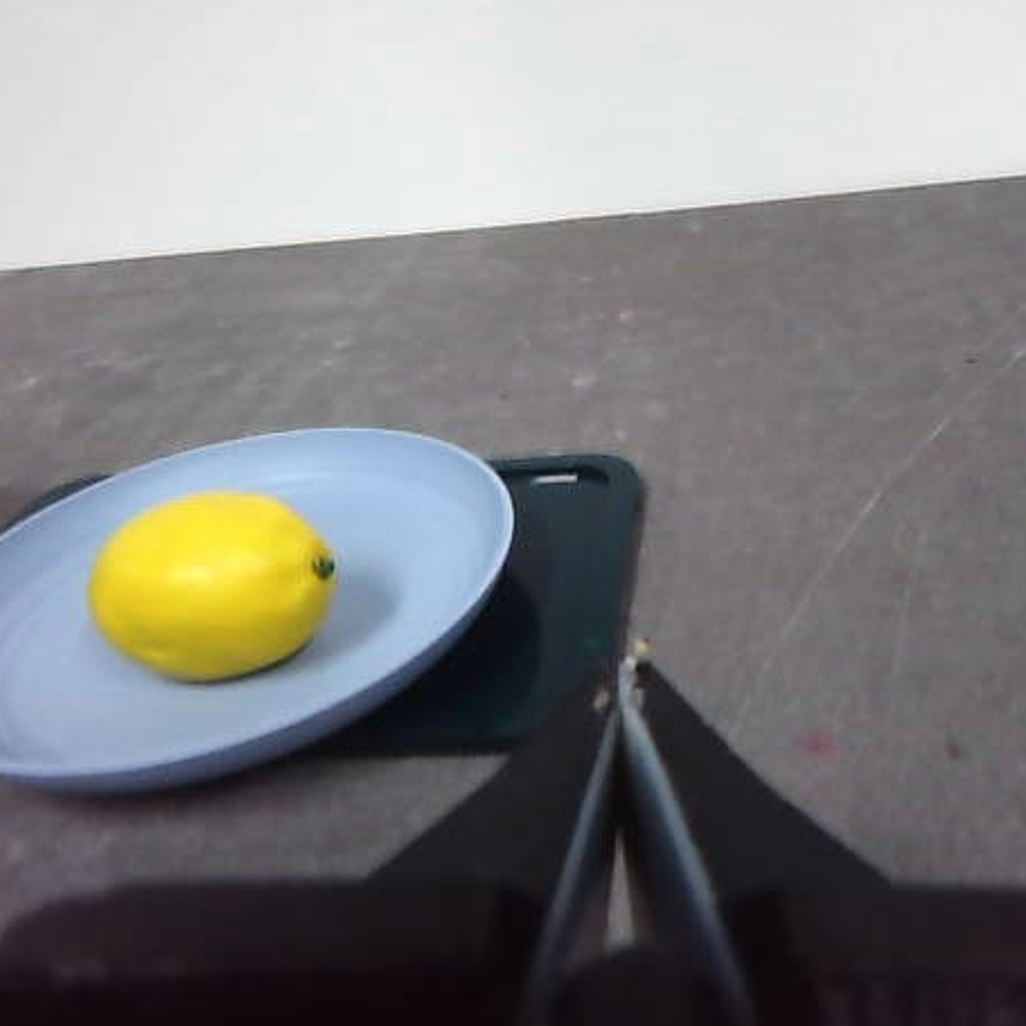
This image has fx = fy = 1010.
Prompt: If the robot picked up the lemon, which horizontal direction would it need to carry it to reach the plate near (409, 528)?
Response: right

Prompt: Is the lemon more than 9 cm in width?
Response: no

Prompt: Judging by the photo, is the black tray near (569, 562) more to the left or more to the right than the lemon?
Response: right

